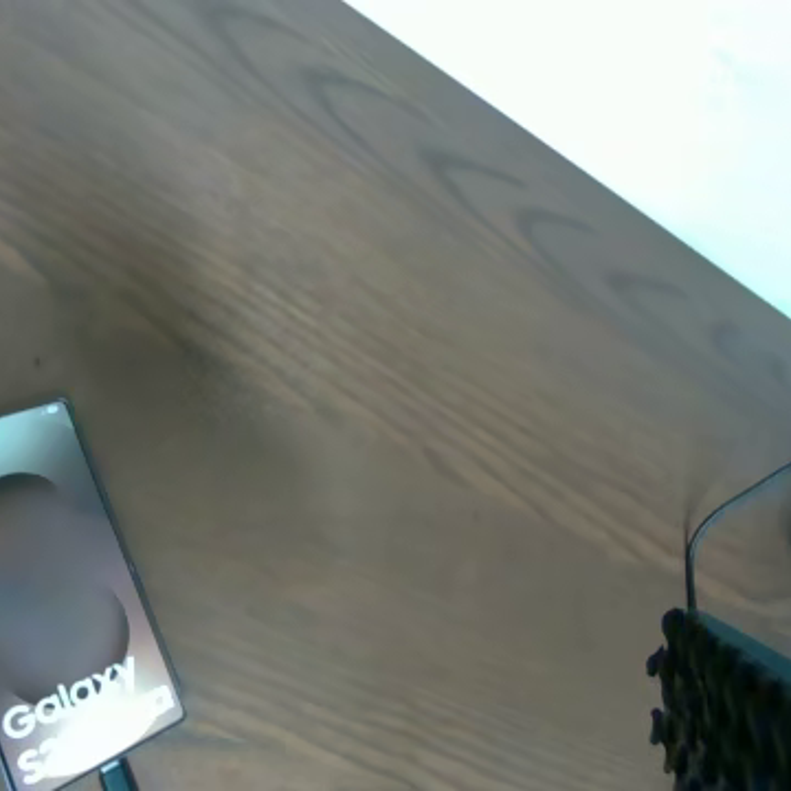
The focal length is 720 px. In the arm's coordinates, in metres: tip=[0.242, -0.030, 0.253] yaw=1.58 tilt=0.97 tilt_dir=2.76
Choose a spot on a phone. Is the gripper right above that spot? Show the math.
Phone: at (36, 572)
Spot straight below the gripper: (24, 683)
Gap right in the picture ≈ -0.003 m
Gap up in the picture ≈ 0.046 m
Picture right, in the arm's axes = (cos(yaw), sin(yaw)) = (cos(1.58), sin(1.58)) = (-0.009, 1.000)
Picture up, in the arm's axes = (-sin(yaw), cos(yaw)) = (-1.000, -0.009)
Move = gap right · picture right + gap up · picture up = -0.003 · (-0.009, 1.000) + 0.046 · (-1.000, -0.009) = (-0.046, -0.003) m
New position = tip + move = (0.242, -0.030) + (-0.046, -0.003) = (0.196, -0.033) m
Distance to move = √((-0.046)² + (-0.003)²) = 0.046 m
Lined up (within 0.02 m)? 0.046 ≥ 0.02, so no
